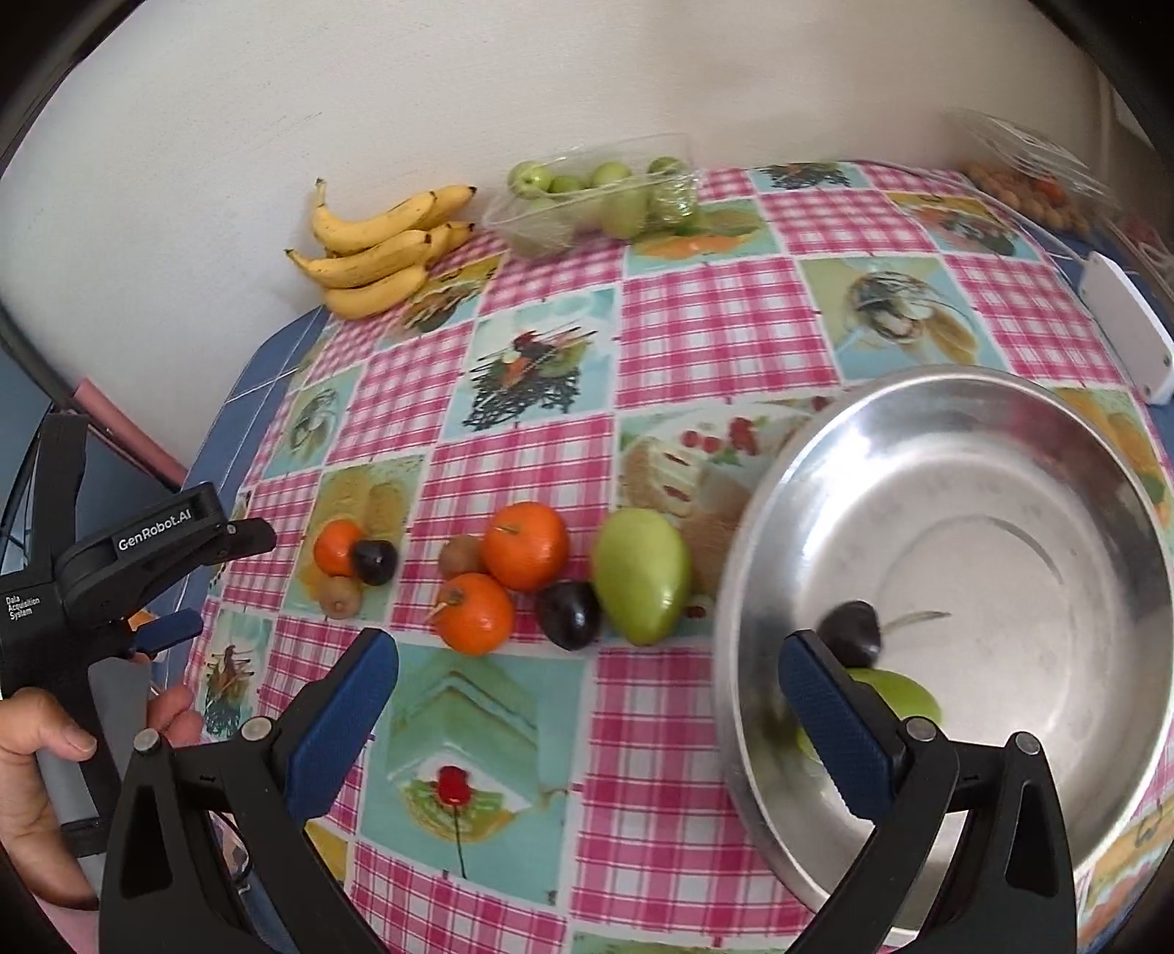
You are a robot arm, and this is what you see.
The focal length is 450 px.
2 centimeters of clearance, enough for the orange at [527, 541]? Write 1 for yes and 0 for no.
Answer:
0
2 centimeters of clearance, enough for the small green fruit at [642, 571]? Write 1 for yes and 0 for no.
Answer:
0
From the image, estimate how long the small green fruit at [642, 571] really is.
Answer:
I'd guess 5.2 centimeters.
